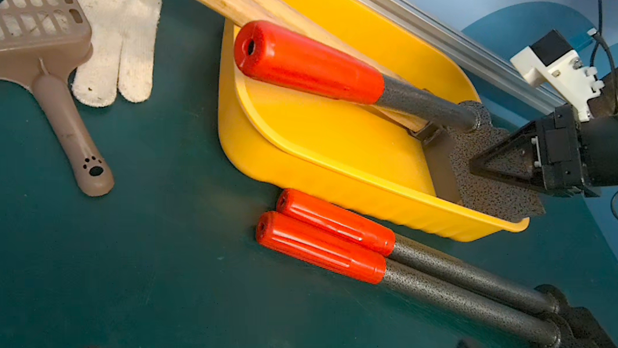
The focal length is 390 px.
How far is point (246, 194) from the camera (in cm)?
31.5
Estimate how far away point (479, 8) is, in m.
0.557
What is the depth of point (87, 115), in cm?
27.9
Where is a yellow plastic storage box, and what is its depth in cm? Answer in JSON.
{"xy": [376, 153], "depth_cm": 43.2}
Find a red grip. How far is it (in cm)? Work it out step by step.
Pixel: (279, 57)
Endpoints: (300, 90), (318, 42)
Size in the image = sqrt((318 - 300)**2 + (90 - 42)**2) = 51 px
Real size ~ 3.5 cm
Distance = focal length * real size / size in the image = 390 * 3.5 / 51 = 26.8 cm
